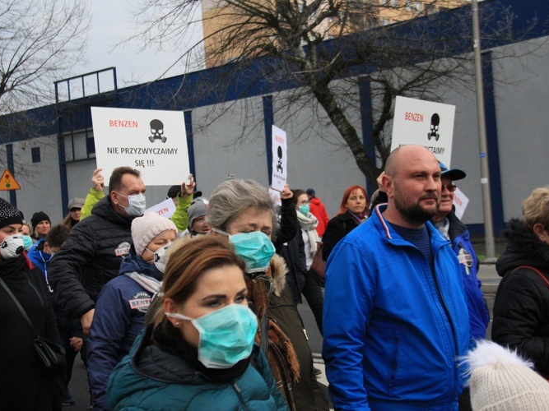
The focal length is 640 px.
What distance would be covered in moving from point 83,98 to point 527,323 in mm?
26464

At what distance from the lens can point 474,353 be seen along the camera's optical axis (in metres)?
2.16

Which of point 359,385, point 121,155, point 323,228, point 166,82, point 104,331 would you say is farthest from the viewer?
point 166,82

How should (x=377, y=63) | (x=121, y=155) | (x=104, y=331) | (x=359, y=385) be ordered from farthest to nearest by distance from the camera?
(x=377, y=63) > (x=121, y=155) > (x=104, y=331) > (x=359, y=385)

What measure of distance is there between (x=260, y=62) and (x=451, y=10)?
502cm

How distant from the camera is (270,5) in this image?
1584 centimetres

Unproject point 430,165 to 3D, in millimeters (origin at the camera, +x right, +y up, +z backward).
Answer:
(690, 177, -2827)

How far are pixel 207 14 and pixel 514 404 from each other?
16.2m

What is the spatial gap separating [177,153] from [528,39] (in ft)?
44.6

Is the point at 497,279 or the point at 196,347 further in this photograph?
the point at 497,279

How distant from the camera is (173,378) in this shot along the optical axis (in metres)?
2.05

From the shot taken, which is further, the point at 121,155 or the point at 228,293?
the point at 121,155

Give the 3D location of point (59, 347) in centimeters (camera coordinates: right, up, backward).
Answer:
(-127, -84, -381)

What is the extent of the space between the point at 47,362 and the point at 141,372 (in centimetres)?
177

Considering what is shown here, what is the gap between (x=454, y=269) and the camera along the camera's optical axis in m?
3.00

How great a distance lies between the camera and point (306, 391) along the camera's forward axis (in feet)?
9.23

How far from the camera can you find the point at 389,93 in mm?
15518

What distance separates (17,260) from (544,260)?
295 cm

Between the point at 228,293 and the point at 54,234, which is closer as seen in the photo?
the point at 228,293

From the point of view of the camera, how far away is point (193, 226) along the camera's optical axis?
4.84 metres

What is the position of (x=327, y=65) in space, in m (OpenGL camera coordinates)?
(1.21, 3.22, -14.66)

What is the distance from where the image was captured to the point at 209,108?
74.0 ft

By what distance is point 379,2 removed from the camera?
50.4 ft
